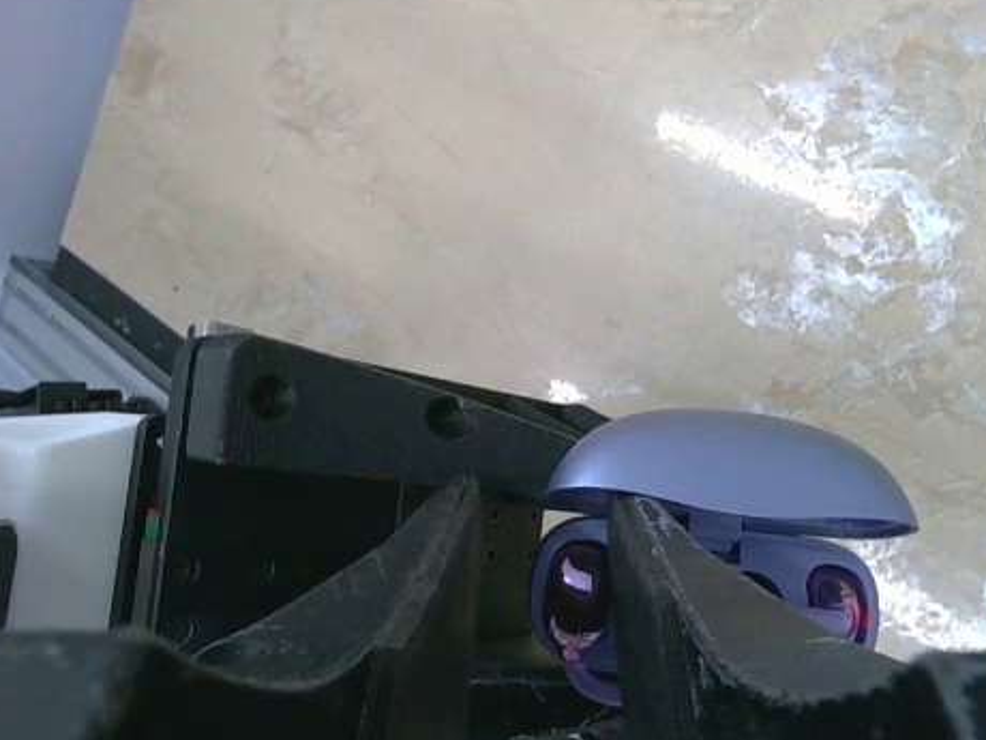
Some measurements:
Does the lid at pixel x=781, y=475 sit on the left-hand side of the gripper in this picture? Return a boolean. False
